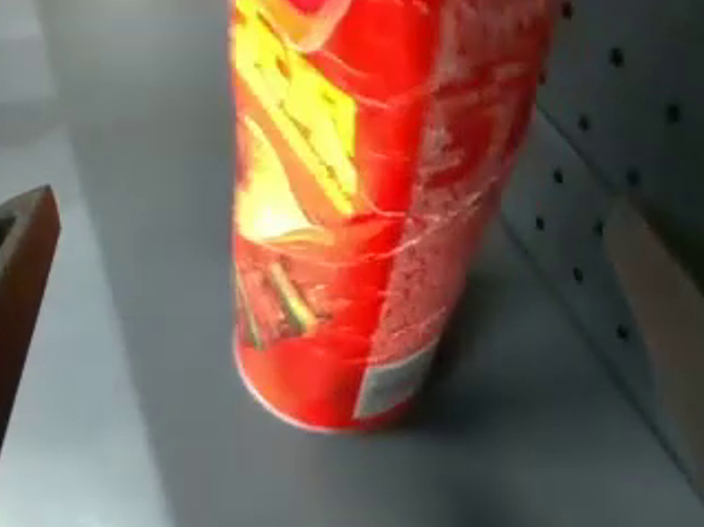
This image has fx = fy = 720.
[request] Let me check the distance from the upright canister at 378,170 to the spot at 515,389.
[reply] 14.9 cm
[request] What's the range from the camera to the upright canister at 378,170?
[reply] 14.4 cm
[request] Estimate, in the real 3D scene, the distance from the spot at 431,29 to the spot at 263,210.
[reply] 6.8 cm
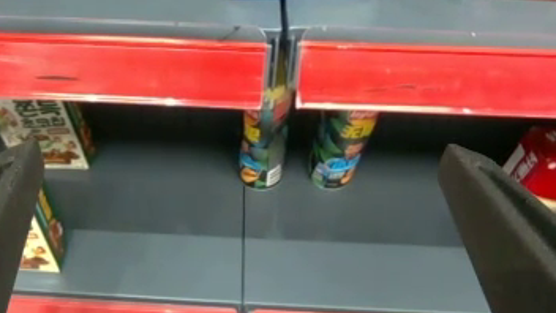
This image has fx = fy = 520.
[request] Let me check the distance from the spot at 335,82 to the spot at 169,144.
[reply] 44.6 cm
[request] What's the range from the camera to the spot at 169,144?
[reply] 73.6 cm
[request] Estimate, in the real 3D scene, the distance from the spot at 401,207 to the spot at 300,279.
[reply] 17.3 cm
